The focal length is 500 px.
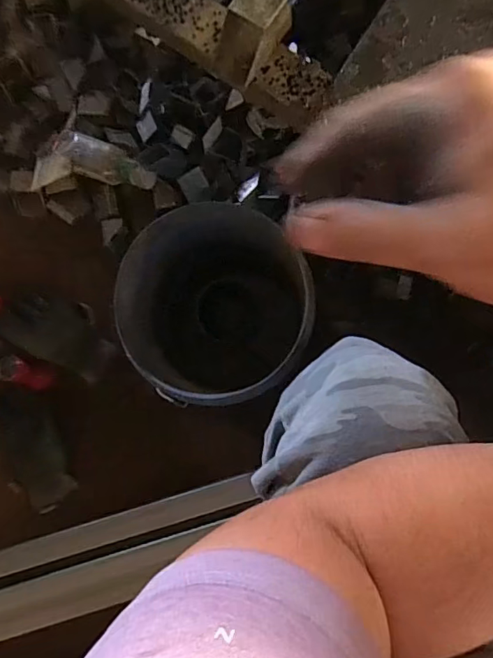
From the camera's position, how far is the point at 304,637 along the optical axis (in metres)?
0.195

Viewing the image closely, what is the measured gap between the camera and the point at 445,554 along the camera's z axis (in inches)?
10.25

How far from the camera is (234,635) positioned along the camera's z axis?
190mm

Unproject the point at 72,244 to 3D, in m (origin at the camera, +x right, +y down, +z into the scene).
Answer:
(-0.299, -0.146, 0.859)

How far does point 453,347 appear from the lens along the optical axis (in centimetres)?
75.0

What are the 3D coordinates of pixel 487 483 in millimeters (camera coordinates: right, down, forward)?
(134, 86, 278)

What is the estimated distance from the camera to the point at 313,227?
0.211m

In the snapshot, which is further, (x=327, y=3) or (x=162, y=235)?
(x=327, y=3)

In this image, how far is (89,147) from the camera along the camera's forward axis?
0.847 metres

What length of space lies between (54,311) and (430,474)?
2.311ft

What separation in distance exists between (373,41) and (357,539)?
1.378 feet

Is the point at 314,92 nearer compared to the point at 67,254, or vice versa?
the point at 314,92

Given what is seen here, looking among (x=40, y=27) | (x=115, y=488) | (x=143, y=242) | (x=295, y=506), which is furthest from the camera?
(x=40, y=27)

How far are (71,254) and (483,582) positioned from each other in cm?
77.3

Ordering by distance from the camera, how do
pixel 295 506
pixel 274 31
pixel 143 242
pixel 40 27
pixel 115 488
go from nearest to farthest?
pixel 295 506, pixel 274 31, pixel 143 242, pixel 115 488, pixel 40 27

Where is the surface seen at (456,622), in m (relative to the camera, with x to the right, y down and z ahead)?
(0.110, 0.154, 0.262)

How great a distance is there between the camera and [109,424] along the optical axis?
0.833 metres

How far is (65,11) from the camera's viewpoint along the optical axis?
0.908 meters

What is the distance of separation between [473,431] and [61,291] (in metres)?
0.698

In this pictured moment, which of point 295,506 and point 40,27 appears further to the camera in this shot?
point 40,27

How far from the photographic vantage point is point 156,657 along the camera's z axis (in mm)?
186

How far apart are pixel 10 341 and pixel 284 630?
28.51 inches

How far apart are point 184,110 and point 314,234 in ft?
2.368
